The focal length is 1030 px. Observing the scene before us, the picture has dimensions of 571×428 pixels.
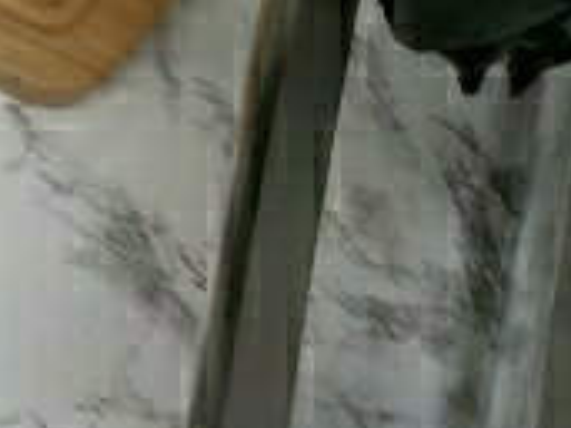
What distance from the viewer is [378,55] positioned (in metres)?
0.356

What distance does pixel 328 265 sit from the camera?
33.8cm

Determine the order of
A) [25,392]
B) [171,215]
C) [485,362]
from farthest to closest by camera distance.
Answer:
1. [485,362]
2. [171,215]
3. [25,392]

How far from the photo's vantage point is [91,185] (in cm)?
31.2

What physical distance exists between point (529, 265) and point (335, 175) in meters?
0.071

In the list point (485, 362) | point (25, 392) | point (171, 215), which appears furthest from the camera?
point (485, 362)

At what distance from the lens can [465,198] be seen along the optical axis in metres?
0.361

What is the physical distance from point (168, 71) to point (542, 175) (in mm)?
130

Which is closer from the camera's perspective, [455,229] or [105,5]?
[105,5]

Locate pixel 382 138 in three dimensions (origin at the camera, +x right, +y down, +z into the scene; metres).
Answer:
(0.033, -0.026, 0.352)

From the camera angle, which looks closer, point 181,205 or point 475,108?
point 181,205

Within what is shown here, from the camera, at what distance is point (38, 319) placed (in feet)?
0.987

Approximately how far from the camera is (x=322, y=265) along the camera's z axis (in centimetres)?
33.7

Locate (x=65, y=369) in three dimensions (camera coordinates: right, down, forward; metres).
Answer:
(-0.064, 0.045, 0.302)

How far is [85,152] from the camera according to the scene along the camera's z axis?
313 millimetres

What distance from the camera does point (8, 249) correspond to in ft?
0.985

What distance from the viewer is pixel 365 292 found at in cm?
34.1

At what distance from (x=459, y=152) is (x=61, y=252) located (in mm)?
143

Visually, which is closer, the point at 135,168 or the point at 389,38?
the point at 135,168

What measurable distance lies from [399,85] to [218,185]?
0.251 ft

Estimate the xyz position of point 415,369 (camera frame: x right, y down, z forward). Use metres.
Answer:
(0.044, 0.052, 0.344)

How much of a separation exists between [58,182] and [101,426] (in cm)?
7.3

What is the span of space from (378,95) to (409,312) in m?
0.075
